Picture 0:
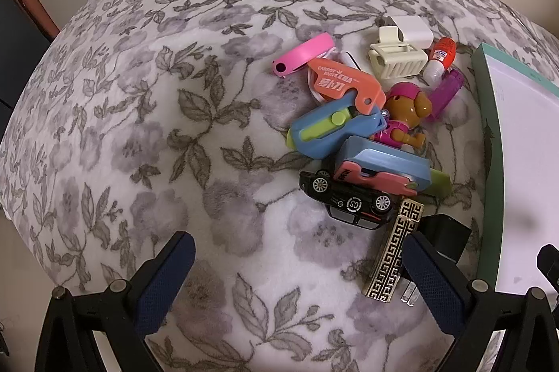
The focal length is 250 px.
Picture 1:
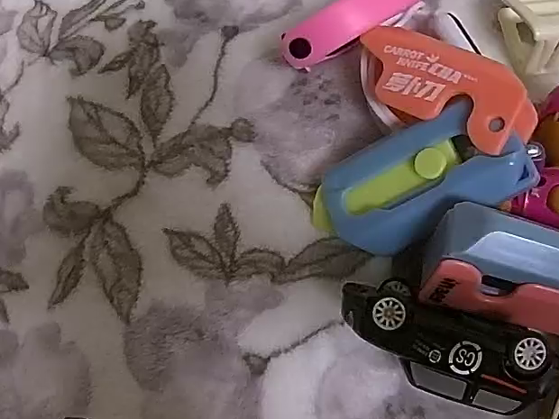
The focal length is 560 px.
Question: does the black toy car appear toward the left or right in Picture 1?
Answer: right

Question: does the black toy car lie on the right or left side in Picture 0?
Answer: right

